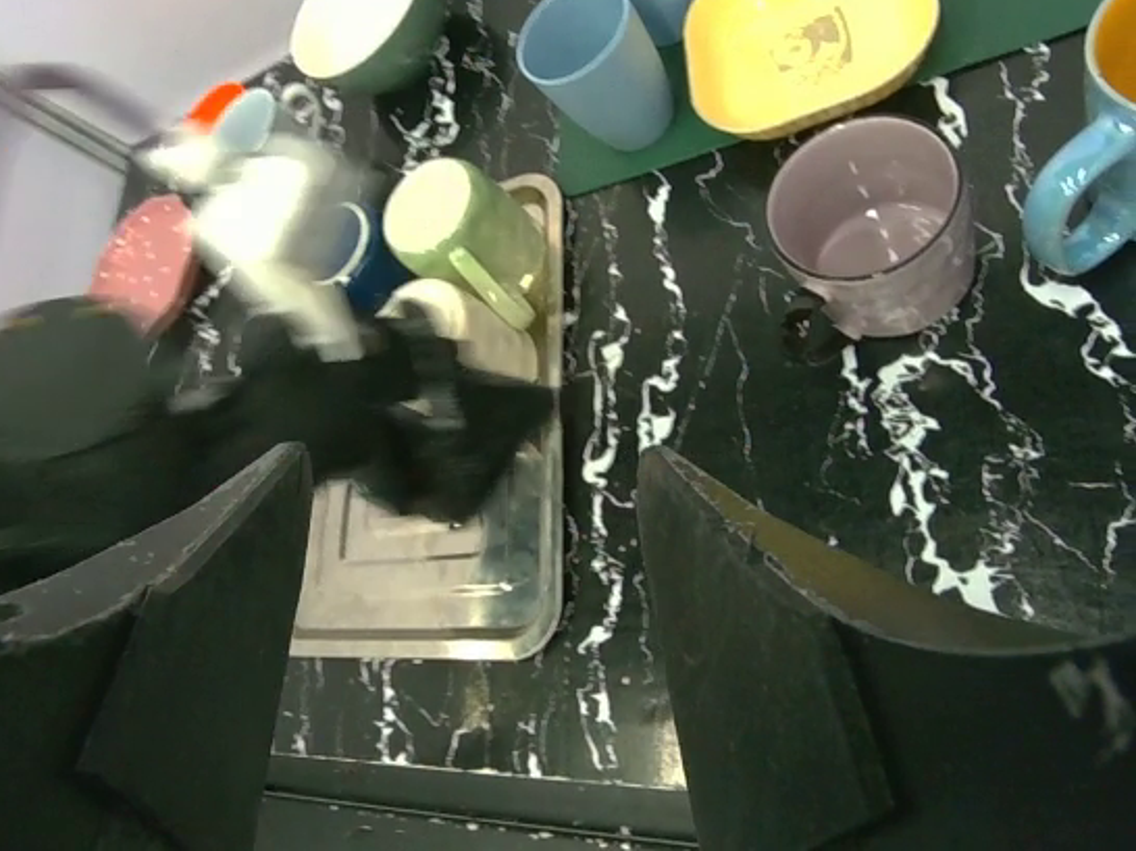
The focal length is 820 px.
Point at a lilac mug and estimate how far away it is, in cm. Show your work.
Position in the image: (870, 207)
Edge pixels: (856, 120), (887, 336)
Size in pixels = sqrt((887 - 856)^2 + (336 - 120)^2) = 218 px
True size: about 11.2 cm
Distance = focal length * true size / size in pixels = 820 * 11.2 / 218 = 42.1 cm
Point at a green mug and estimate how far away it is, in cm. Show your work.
Position in the image: (454, 227)
Edge pixels: (392, 193), (543, 272)
Size in pixels = sqrt((543 - 392)^2 + (272 - 193)^2) = 170 px
True size: about 12.0 cm
Distance = focal length * true size / size in pixels = 820 * 12.0 / 170 = 57.9 cm
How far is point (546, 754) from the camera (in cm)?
47.1
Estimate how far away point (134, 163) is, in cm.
105.7
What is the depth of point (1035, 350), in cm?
39.7
